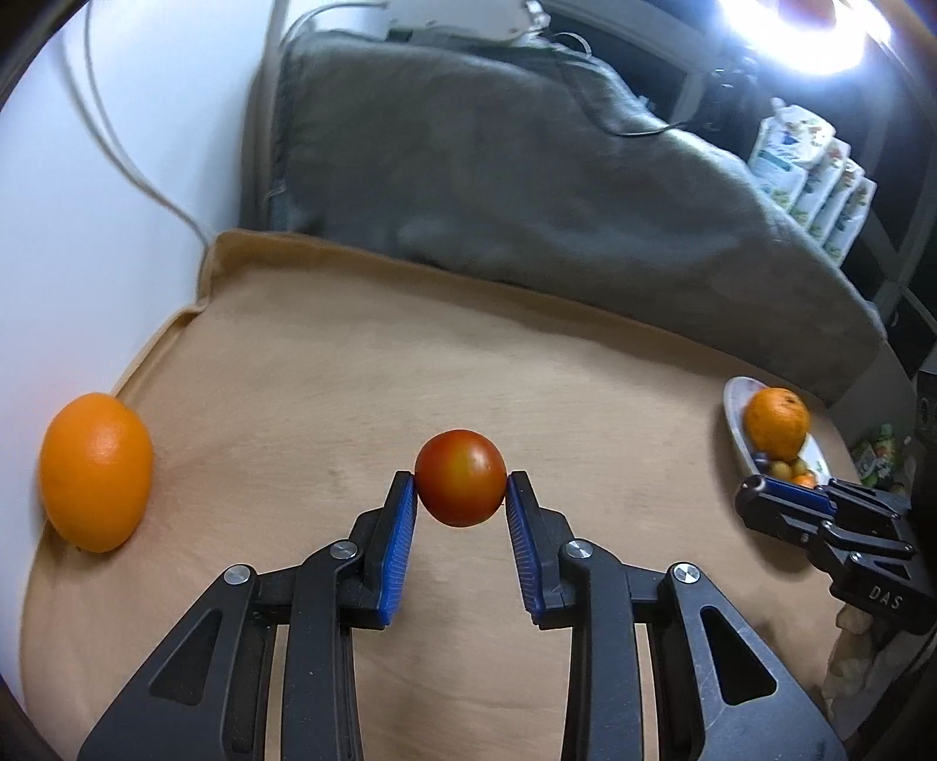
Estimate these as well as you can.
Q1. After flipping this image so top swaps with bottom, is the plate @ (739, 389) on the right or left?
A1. right

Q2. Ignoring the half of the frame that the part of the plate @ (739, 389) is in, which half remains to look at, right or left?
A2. left

